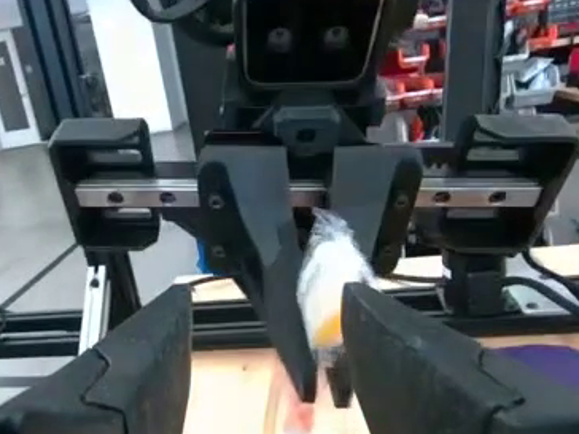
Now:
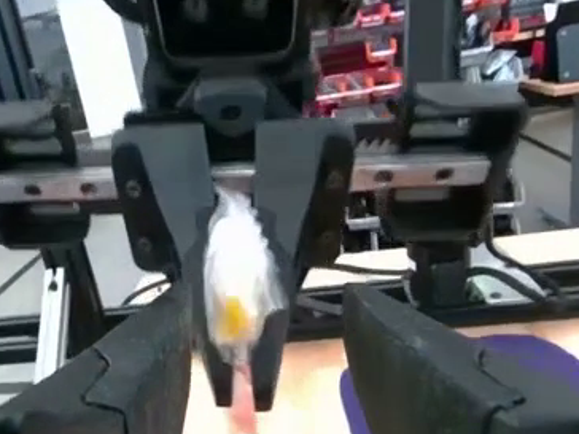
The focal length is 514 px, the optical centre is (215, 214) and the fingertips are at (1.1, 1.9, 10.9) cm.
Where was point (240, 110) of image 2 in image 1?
[315, 133]
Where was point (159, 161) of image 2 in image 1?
[244, 179]
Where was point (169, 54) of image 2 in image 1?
[251, 80]
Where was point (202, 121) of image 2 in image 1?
[284, 144]
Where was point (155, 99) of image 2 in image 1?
[233, 118]
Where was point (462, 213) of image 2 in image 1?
[512, 233]
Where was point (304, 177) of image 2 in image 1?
[375, 198]
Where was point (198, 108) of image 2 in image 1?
[277, 131]
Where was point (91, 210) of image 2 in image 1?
[160, 215]
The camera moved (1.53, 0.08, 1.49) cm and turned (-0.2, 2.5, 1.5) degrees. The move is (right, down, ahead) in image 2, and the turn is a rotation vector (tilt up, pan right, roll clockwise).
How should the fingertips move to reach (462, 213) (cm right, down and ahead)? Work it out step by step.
Match in image 1: (512, 233)
Lens distortion: small
Corrected for the turn = (512, 233) rotated by (0.2, -2.5, -1.5) degrees = (483, 223)
Parallax in x = 483 - 462 = 21 px
Pixels from centre = 483 - 215 = 268 px
Depth = (focal length * move right - pixels from centre * move ahead) / parallax = (514 * 1.53 - 268 * 1.49) / 21 = (786.42 - 399.32) / 21 = 387.1 / 21 = 18.4 cm
Right of the camera = (x - centre x) * depth / focal length = (462 - 215) * 18.4 / 514 = 8.8 cm
Down from the camera = (y - centre y) * depth / focal length = (213 - 214) * 18.4 / 514 = 0.0 cm
Offset = (right, down, depth) - fingertips = (8.8, 0.0, 18.4) - (1.1, 1.9, 10.9) = (7.7, -1.9, 7.5) cm
Would the fingertips close on that exact spot? no
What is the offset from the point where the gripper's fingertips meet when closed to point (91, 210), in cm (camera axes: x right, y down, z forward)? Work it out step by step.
Match in image 1: (160, 215)
Lens distortion: small
Corrected for the turn = (160, 215) rotated by (0.2, -2.5, -1.5) degrees = (137, 215)
Parallax in x = 137 - 91 = 46 px
Pixels from centre = 137 - 215 = -78 px
Depth = (focal length * move right - pixels from centre * move ahead) / parallax = (514 * 1.53 - (-78) * 1.49) / 46 = (786.42 - (-116.22)) / 46 = 902.64 / 46 = 19.6 cm
Right of the camera = (x - centre x) * depth / focal length = (91 - 215) * 19.6 / 514 = -4.7 cm
Down from the camera = (y - centre y) * depth / focal length = (210 - 214) * 19.6 / 514 = -0.2 cm
Offset = (right, down, depth) - fingertips = (-4.7, -0.2, 19.6) - (1.1, 1.9, 10.9) = (-5.8, -2.1, 8.7) cm
Would the fingertips close on that exact spot? no
